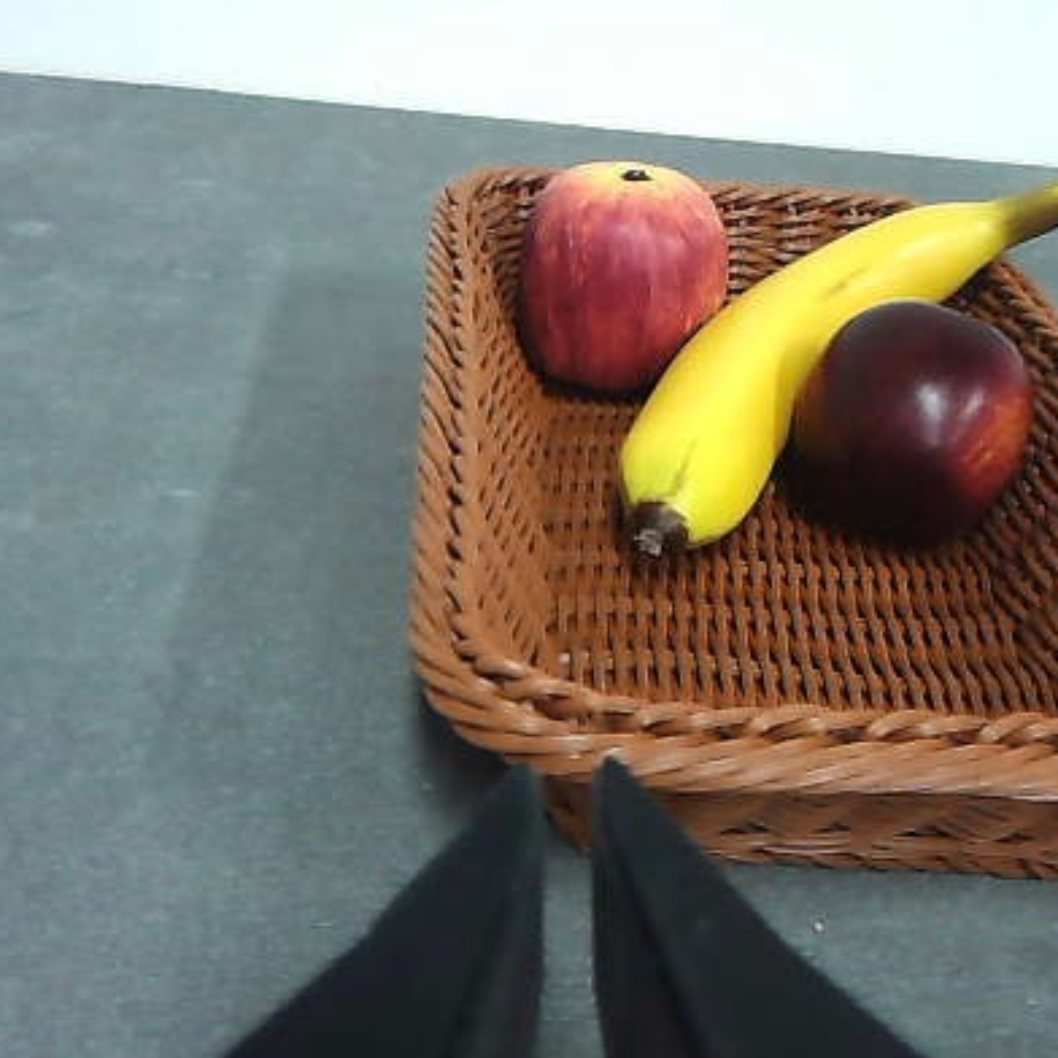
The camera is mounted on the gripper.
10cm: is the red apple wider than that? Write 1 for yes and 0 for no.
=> 0
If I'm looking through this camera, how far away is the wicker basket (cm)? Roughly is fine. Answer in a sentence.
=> The wicker basket appears at a camera distance of 22cm.
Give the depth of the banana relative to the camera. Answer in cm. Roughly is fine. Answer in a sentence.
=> The banana is at a depth of 37cm.
